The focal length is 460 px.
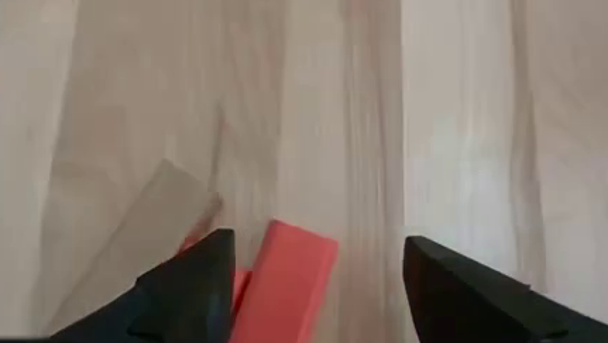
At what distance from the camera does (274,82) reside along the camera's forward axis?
0.598ft

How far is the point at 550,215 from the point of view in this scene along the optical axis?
16.4 cm

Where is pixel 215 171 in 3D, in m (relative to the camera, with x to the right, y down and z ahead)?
(-0.035, 0.000, 0.176)

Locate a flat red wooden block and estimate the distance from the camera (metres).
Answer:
(274,319), 0.151 metres

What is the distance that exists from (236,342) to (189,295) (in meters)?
0.09

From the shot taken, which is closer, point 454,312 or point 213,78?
point 454,312

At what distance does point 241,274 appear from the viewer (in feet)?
0.52

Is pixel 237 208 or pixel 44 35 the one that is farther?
pixel 44 35

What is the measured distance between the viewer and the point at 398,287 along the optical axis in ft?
0.53

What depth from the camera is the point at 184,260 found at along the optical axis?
0.08 meters

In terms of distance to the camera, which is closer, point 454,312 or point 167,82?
point 454,312

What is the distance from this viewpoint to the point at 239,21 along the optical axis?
7.47 inches

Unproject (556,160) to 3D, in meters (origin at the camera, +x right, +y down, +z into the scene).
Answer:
(0.090, -0.004, 0.168)

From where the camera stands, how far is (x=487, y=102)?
0.17m

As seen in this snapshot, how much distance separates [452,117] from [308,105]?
5.4 cm

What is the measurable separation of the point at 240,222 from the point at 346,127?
0.05 meters

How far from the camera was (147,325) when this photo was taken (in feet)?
0.20

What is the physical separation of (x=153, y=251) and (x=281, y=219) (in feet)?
0.17
